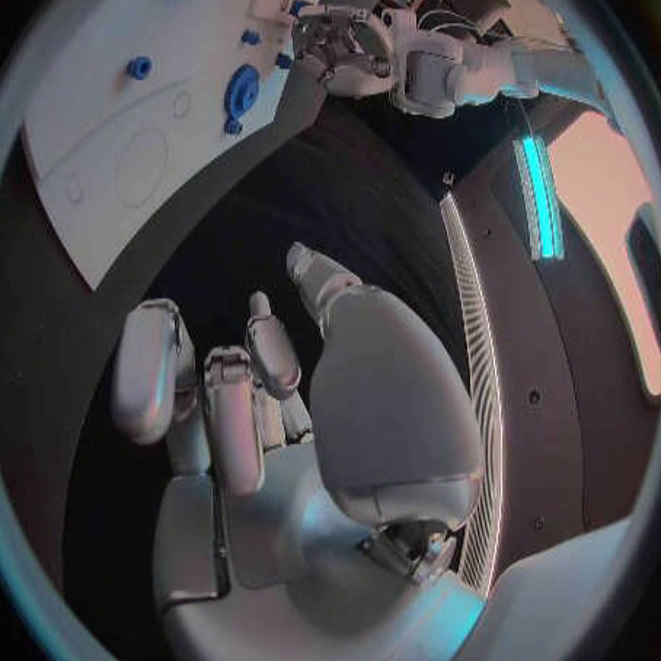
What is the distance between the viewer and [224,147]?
214 mm

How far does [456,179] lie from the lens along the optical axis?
231.3 centimetres

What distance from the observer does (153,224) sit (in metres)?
0.163

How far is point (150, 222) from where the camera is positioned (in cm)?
15.5

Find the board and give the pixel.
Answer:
(92, 197)

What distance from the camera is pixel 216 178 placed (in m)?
0.254

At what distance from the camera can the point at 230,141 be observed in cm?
21.9

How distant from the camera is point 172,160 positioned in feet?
0.446

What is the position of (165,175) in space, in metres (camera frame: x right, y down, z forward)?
(-0.174, -0.133, 0.137)

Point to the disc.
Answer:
(242, 89)

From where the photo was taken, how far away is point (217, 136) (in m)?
0.183

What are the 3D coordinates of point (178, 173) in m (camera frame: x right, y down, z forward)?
(-0.174, -0.146, 0.156)
